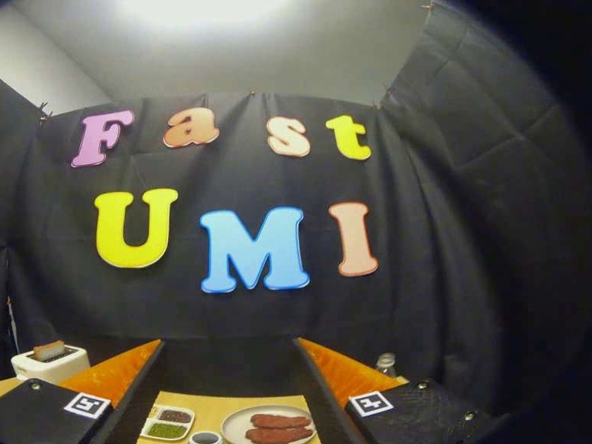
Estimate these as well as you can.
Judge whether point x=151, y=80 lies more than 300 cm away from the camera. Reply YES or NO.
NO.
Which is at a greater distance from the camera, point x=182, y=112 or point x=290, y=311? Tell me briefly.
Looks like point x=182, y=112.
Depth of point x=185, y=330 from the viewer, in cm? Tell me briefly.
Roughly 66.3 cm from the viewpoint.
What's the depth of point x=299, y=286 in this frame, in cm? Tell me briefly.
Somewhere near 78.7 cm.
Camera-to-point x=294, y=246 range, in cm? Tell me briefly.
Maybe 82.5 cm.
